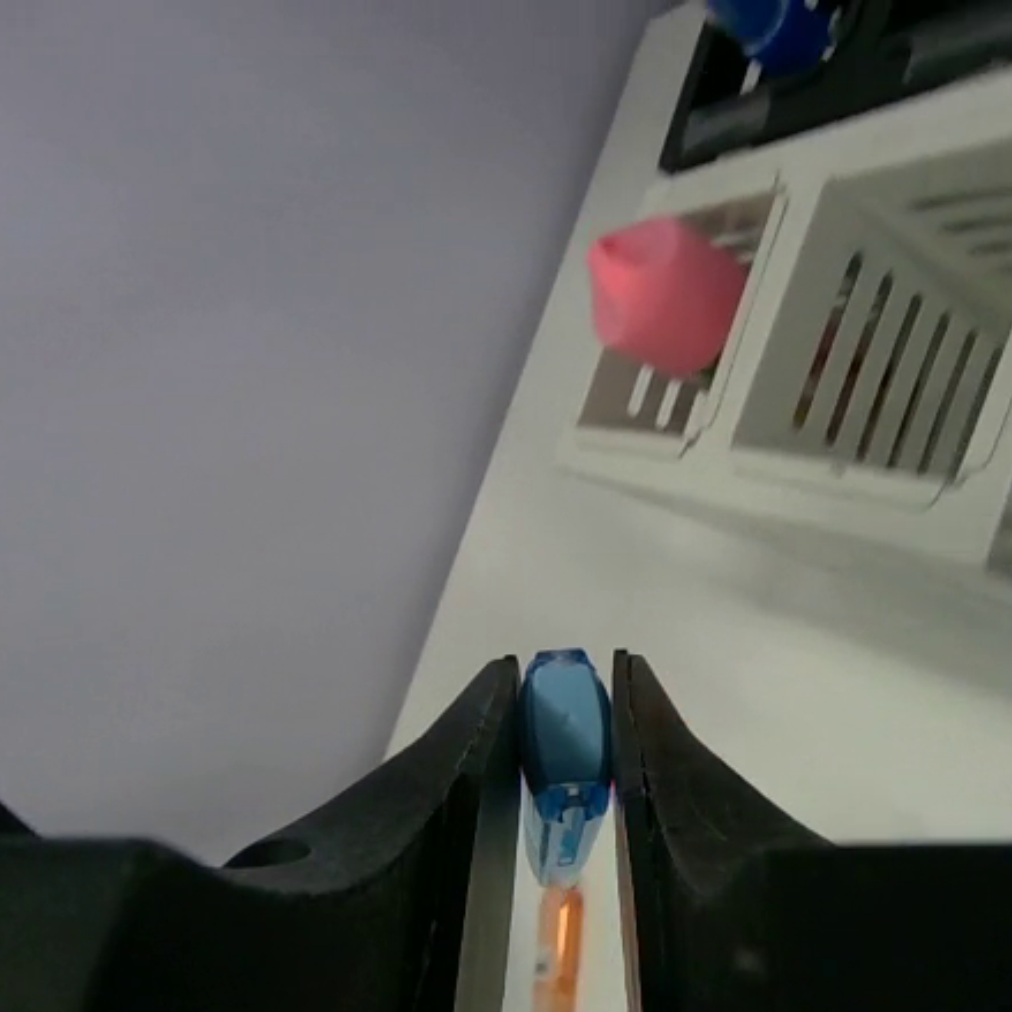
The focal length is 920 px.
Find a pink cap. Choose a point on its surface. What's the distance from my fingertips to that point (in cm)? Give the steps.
Where the fingertips would meet: at (569, 678), depth ≈ 14.9 cm
Pink cap: at (667, 287), depth ≈ 25.7 cm
Forward = object depth − fingertip depth = 25.7 − 14.9 = 10.8 cm
Right of the fingertips ≈ 2.4 cm
Down from the fingertips ≈ -9.6 cm
Distance = √(forward² + right² + down²) = √(10.8² + 2.4² + (-9.6)²) = 14.6 cm
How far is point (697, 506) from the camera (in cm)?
25.9
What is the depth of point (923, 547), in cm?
18.0
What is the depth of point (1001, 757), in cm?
29.3
